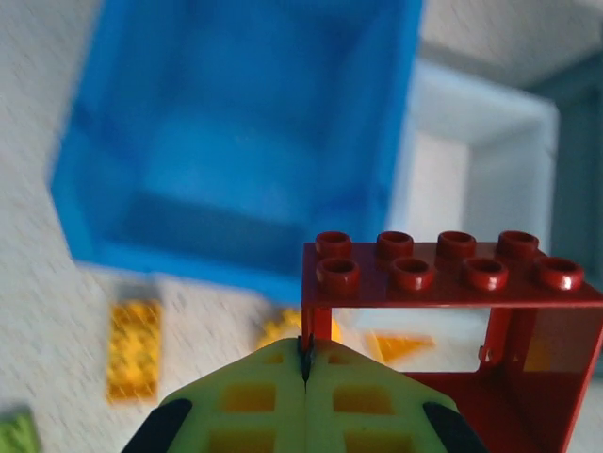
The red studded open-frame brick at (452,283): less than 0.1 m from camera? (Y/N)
Y

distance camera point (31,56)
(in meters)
roughly 0.249 m

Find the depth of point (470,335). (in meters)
roughly 0.281 m

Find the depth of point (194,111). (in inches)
roughly 10.7 in

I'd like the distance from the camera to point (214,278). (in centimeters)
roughly 21.5 cm

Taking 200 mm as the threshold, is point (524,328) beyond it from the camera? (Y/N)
N

